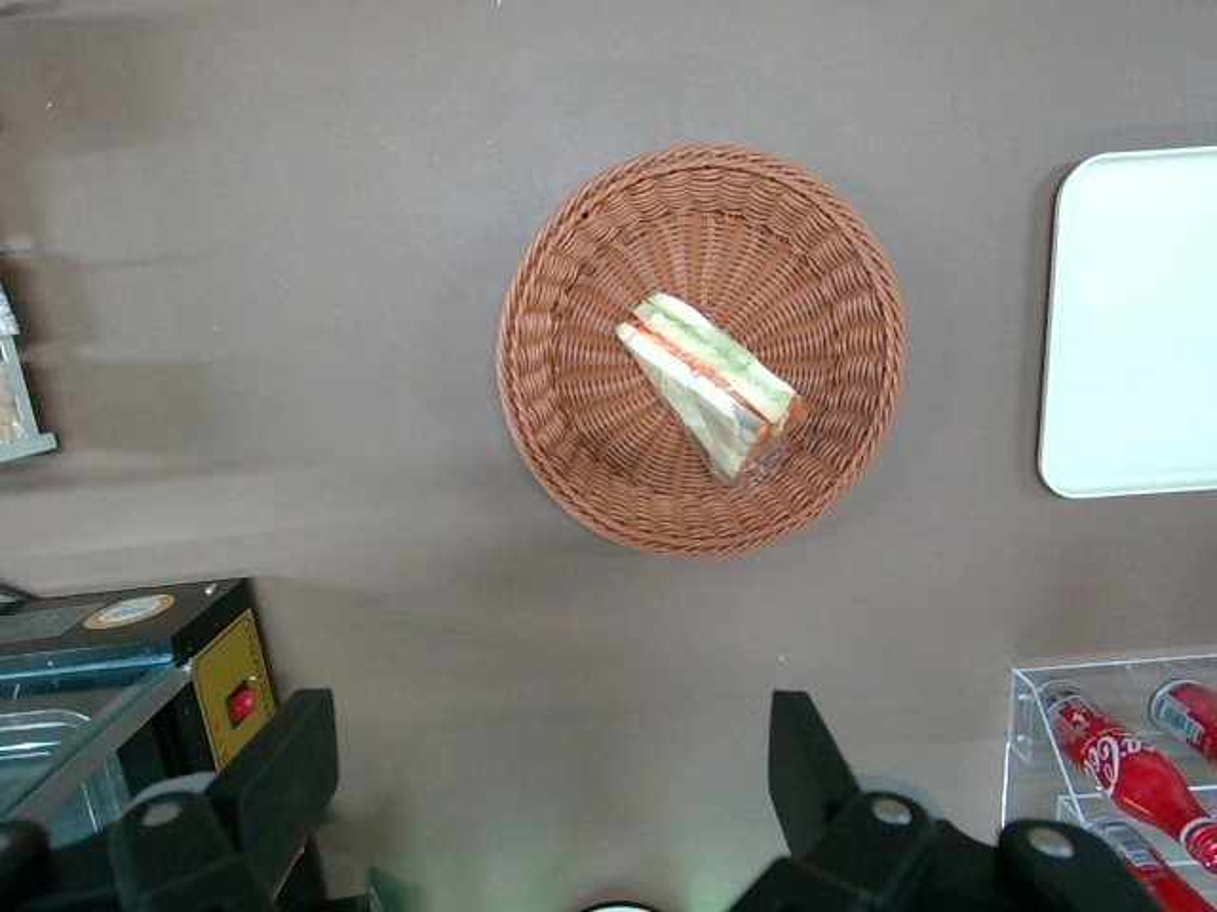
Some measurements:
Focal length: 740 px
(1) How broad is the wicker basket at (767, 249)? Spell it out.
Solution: Twenty-nine centimetres.
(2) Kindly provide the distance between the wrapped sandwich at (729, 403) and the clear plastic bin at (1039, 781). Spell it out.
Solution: Fifty centimetres.
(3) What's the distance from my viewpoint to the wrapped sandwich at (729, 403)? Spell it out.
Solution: Forty-seven centimetres.
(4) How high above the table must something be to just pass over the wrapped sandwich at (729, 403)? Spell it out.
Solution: Fourteen centimetres.
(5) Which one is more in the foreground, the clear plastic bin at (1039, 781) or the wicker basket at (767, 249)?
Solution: The wicker basket.
